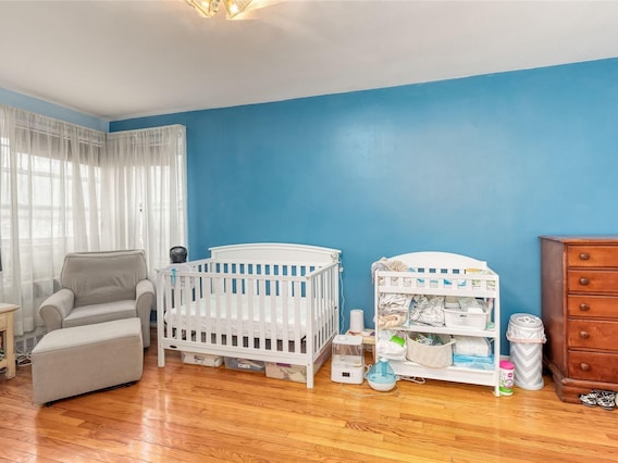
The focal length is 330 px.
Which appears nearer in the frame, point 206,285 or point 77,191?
point 206,285

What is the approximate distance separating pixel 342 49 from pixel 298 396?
2.44 meters

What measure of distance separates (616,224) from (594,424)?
1.46 metres

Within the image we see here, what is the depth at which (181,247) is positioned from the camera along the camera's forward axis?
340 cm

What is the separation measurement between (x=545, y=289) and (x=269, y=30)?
2713 mm

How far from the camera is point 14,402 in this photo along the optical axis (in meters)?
2.26

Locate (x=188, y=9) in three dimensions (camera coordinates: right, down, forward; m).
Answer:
(-0.68, -1.25, 1.88)

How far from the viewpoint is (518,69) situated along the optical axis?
2613mm

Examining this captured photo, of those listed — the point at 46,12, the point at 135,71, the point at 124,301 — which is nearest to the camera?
the point at 46,12

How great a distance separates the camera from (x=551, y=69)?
8.38 ft

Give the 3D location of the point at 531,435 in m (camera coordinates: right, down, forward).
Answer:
(1.24, 1.13, 1.82)

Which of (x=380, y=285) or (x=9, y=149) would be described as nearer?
(x=380, y=285)

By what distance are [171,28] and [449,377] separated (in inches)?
117

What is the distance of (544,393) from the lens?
226 centimetres

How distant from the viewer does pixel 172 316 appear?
283 centimetres

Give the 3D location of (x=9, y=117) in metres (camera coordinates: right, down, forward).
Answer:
(-2.60, -0.99, 2.93)

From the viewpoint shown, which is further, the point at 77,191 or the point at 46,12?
the point at 77,191

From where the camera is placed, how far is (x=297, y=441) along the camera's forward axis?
181cm

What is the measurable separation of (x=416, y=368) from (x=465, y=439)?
0.64m

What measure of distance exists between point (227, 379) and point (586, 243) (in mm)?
2664

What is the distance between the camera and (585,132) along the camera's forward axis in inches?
98.7

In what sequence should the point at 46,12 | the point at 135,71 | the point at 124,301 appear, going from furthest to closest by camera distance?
1. the point at 124,301
2. the point at 135,71
3. the point at 46,12

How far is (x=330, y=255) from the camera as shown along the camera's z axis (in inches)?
122
